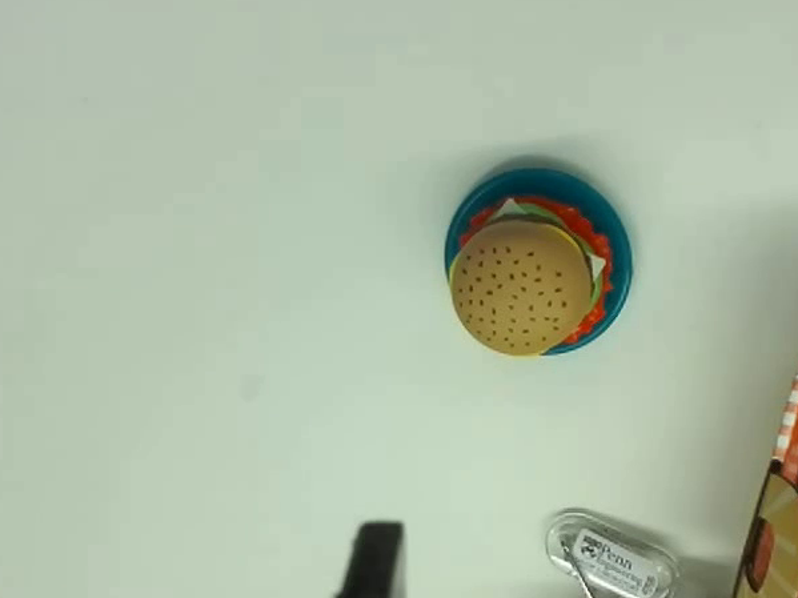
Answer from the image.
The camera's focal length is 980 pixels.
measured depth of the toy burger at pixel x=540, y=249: 0.450 metres
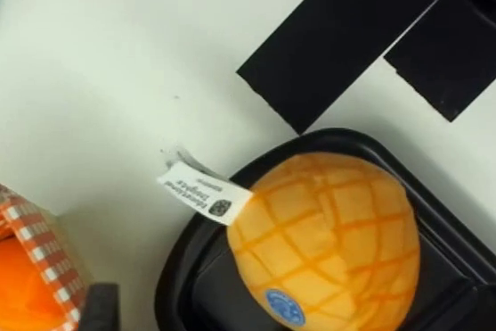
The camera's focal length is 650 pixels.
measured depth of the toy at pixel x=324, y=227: 0.269 metres
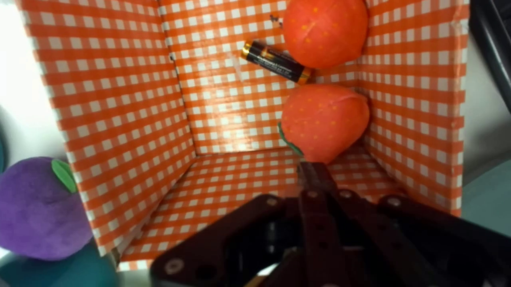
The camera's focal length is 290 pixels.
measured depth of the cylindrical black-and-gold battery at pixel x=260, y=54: 0.203 metres
